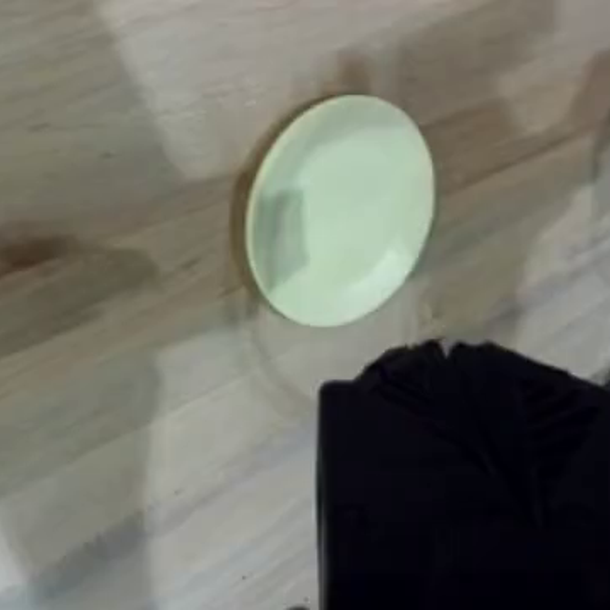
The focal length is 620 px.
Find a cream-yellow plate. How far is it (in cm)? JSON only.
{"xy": [341, 195], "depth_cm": 30.4}
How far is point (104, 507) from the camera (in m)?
0.292
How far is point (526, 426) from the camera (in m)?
0.157
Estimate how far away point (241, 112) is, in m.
0.262
